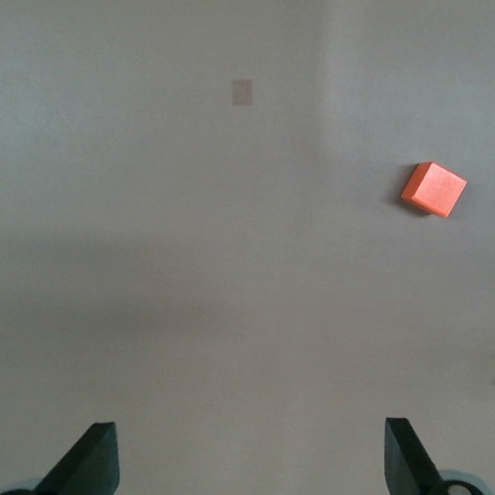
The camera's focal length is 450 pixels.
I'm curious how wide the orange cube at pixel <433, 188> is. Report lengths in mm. 60 millimeters
